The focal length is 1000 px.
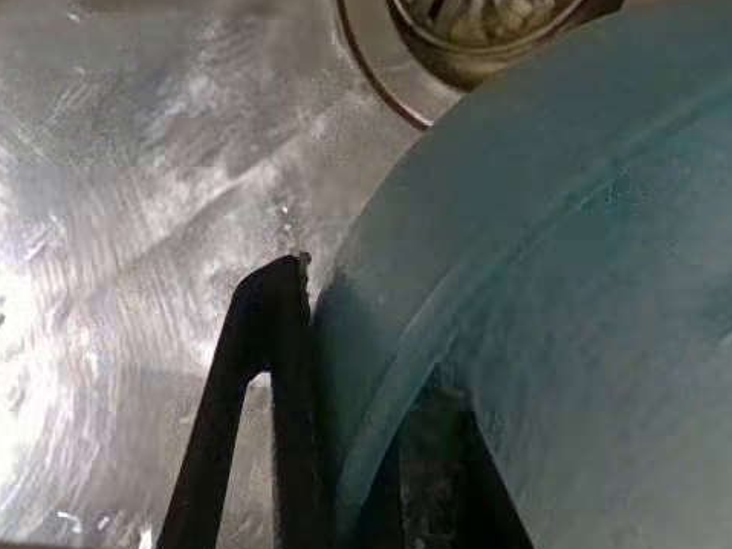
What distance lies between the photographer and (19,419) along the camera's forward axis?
0.315 metres

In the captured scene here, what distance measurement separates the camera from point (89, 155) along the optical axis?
0.999ft

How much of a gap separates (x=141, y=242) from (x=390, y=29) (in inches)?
4.05

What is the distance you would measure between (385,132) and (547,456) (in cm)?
19.0

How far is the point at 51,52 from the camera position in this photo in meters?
0.298

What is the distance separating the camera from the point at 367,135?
1.083 feet

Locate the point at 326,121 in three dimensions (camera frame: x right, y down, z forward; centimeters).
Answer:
(-1.4, -4.9, 32.5)

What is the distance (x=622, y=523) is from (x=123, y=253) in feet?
0.639

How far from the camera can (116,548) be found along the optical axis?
13.02 inches

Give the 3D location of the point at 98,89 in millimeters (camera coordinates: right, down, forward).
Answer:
(-83, -57, 303)

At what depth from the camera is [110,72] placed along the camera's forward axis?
30.3 centimetres

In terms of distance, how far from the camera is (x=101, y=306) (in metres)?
0.314

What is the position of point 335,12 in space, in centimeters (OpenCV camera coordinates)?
(-1.1, -8.1, 32.0)

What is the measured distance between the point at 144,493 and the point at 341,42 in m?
0.163

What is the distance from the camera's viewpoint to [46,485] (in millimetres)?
322

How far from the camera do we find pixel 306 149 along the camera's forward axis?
325 mm
